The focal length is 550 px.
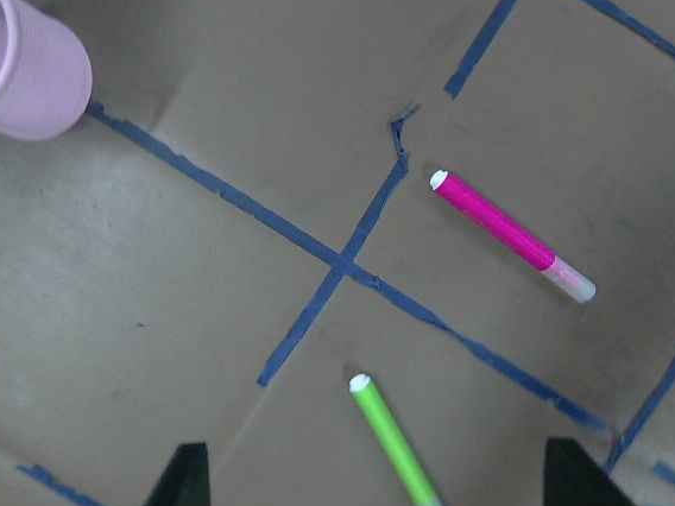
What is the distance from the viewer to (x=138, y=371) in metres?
0.381

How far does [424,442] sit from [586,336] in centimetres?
13.5

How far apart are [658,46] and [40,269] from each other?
1.457ft

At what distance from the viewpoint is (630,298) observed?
382mm

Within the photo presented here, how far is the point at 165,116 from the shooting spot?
366mm

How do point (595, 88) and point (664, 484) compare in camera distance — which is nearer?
point (595, 88)

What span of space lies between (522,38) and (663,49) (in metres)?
0.096

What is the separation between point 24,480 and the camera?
386 mm

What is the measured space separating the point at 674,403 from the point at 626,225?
133 mm

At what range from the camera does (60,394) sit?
1.250ft

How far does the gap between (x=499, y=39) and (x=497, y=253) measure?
0.143m

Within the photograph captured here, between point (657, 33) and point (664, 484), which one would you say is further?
point (664, 484)

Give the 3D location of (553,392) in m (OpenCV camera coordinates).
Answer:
(0.152, 0.098, 0.387)

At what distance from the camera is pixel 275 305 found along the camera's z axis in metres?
0.379

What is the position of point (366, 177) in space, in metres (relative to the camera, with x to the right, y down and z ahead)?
(0.020, -0.051, 0.372)

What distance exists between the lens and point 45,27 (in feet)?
0.997

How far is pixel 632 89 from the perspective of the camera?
0.370 meters

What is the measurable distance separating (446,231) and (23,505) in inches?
13.98

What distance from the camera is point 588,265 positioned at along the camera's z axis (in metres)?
0.380

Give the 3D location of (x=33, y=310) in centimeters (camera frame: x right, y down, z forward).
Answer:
(-20.8, 4.0, 37.6)
